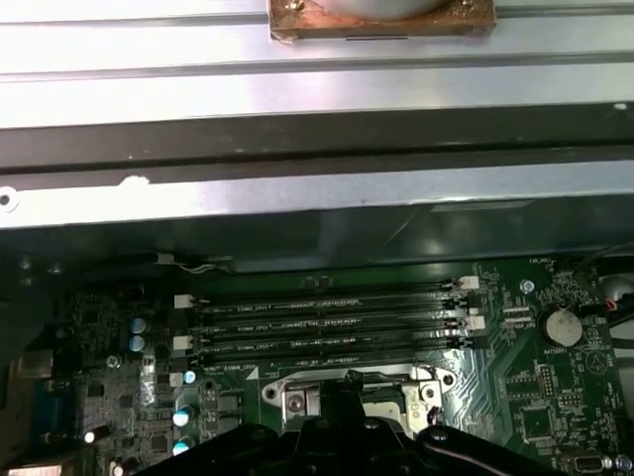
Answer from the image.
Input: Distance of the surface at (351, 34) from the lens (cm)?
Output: 27.2 cm.
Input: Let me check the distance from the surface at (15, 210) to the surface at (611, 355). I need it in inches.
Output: 10.7 in.
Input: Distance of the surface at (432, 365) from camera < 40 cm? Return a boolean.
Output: True
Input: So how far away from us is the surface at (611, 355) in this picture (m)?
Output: 0.217 m.
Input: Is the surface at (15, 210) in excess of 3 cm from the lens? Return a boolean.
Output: True
